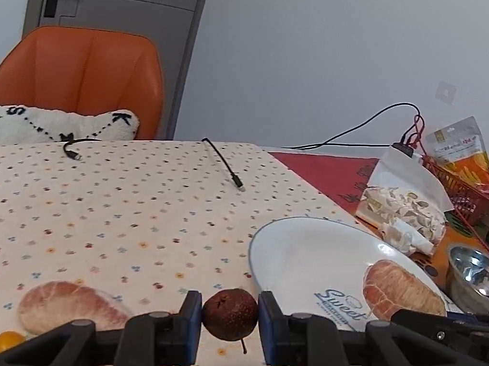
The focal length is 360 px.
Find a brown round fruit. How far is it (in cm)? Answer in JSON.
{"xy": [229, 313], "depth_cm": 14.0}
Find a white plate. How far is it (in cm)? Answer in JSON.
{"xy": [312, 261], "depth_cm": 35.8}
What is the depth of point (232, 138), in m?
1.528
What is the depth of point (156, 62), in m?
0.833
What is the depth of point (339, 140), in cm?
108.3
